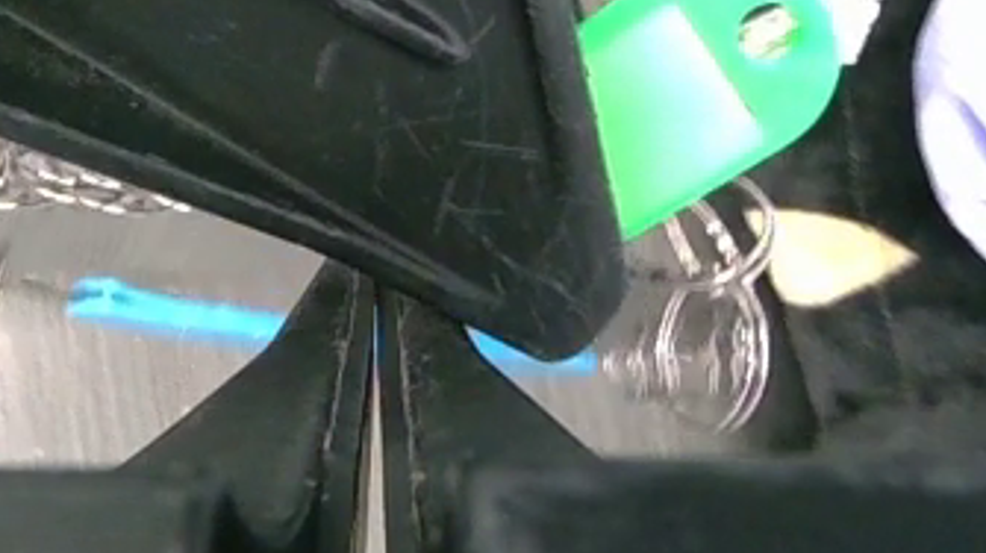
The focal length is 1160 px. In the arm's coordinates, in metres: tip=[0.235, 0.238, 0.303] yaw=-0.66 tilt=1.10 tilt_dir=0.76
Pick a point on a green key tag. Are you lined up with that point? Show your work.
Green key tag: at (713, 57)
Spot straight below the gripper: (376, 280)
Error right in the picture ≈ 0.020 m
Error up in the picture ≈ 0.018 m
Picture right, in the arm's axes = (cos(yaw), sin(yaw)) = (cos(-0.66), sin(-0.66)) = (0.790, -0.613)
Picture up, in the arm's axes = (-sin(yaw), cos(yaw)) = (0.613, 0.790)
Move = error right × picture right + error up × picture up = 0.020 × (0.790, -0.613) + 0.018 × (0.613, 0.790) = (0.027, 0.002) m
New position = tip + move = (0.235, 0.238) + (0.027, 0.002) = (0.262, 0.240) m
Distance to move = √(0.027² + 0.002²) = 0.027 m
Lined up (within 0.02 m)? 0.027 ≥ 0.02, so no
